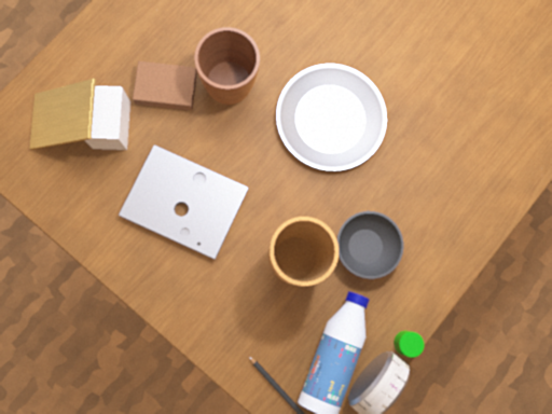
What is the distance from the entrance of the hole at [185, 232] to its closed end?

roughly 4 mm

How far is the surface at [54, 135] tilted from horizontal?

roughly 35 deg

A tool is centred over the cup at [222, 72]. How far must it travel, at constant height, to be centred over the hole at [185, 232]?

roughly 225 mm

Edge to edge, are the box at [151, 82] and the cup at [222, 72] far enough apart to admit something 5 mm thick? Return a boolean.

true

